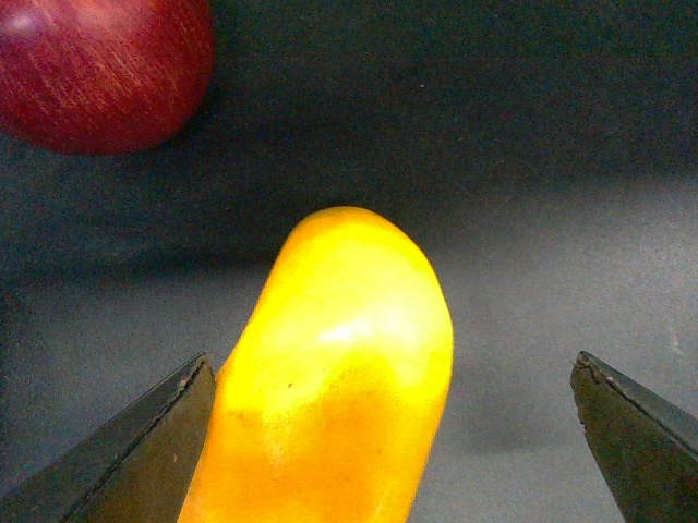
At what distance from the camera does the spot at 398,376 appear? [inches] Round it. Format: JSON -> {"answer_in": 4}
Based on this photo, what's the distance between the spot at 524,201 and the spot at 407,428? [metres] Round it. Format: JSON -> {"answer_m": 0.10}
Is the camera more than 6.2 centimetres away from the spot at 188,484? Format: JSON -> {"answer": true}
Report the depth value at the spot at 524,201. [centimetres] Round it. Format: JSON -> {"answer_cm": 16}
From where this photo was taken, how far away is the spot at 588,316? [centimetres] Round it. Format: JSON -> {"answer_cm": 16}
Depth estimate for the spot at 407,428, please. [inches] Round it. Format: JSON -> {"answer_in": 4}
